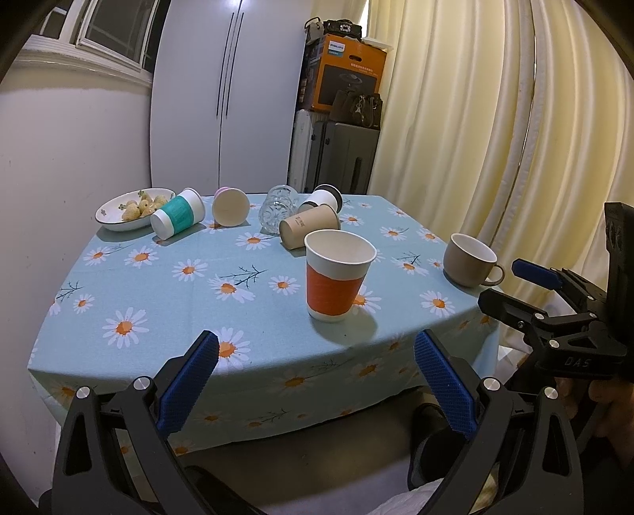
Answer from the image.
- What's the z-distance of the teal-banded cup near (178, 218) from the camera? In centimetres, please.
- 37.4 centimetres
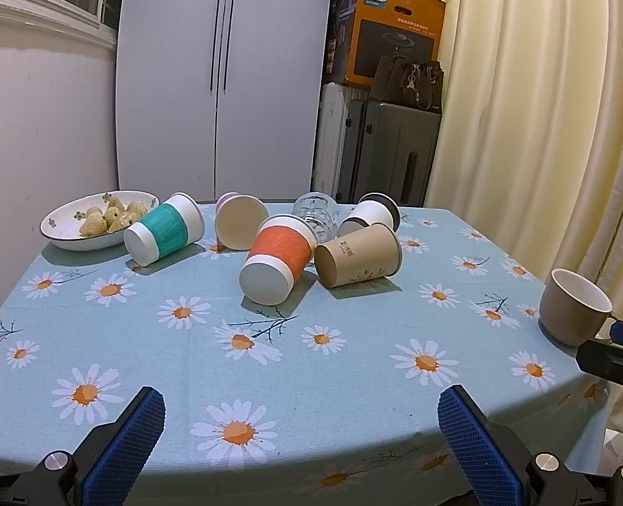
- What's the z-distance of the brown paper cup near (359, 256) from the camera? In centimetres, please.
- 38.5 centimetres
